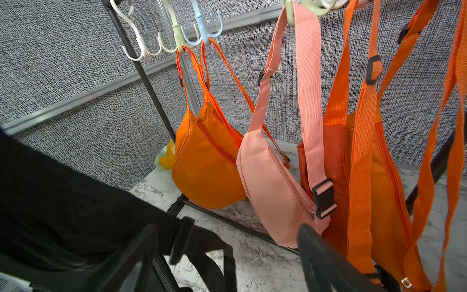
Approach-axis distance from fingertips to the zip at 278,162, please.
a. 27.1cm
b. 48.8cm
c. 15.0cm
a. 27.1cm
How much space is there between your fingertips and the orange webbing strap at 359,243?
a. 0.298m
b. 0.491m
a. 0.298m
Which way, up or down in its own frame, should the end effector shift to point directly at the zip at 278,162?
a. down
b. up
a. down
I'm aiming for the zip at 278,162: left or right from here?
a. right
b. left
a. right
